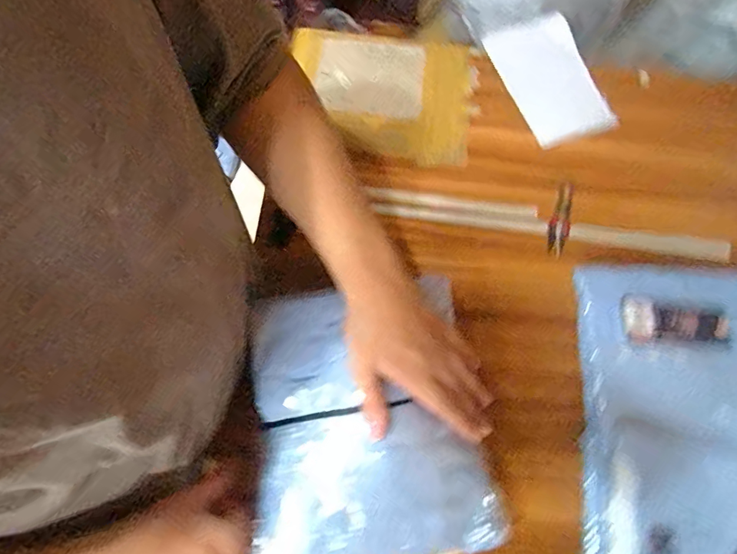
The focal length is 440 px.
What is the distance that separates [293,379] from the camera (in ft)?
1.399

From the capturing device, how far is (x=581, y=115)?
0.688m

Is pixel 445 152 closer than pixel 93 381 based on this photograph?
No

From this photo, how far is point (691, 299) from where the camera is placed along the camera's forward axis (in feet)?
1.649

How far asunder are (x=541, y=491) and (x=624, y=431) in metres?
0.108

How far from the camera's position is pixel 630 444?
451mm

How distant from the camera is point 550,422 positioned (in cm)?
50.3

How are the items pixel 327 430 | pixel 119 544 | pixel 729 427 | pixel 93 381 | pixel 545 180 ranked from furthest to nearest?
pixel 545 180 > pixel 729 427 > pixel 327 430 > pixel 119 544 > pixel 93 381

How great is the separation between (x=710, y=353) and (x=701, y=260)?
0.150 meters

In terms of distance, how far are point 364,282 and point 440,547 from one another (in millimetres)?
235

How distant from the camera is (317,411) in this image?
0.412 metres

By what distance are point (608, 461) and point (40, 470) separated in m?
0.494

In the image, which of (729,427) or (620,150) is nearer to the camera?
(729,427)

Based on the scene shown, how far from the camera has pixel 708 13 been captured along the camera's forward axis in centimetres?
116.9

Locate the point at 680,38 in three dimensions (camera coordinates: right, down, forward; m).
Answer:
(0.891, -0.681, 1.256)

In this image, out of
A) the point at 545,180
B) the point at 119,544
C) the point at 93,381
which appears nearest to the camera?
the point at 93,381

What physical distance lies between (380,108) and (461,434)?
457 mm

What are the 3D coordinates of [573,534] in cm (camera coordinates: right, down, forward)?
(21.5, 26.9, 46.1)

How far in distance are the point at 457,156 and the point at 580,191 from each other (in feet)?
0.585

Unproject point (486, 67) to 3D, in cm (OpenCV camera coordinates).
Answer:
(17.7, -31.3, 66.0)

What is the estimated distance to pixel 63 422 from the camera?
23.2 cm

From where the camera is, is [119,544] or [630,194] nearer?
[119,544]

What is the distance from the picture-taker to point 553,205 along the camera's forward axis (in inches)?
23.33
